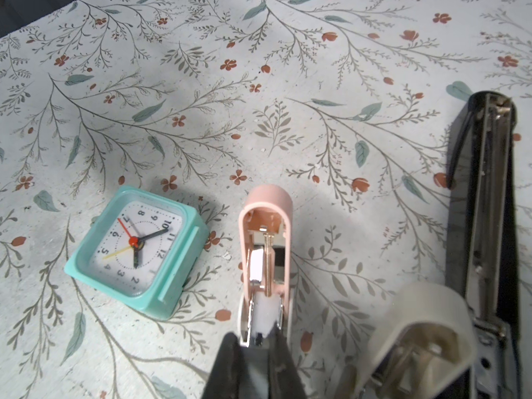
Going straight to the small pink stapler at (265, 220) from the clock at (134, 258), does the wrist move toward the image's right or left side? -> Right.
Is this statement true or false: the clock at (134, 258) is not to the right of the small pink stapler at (265, 220)? -> True.
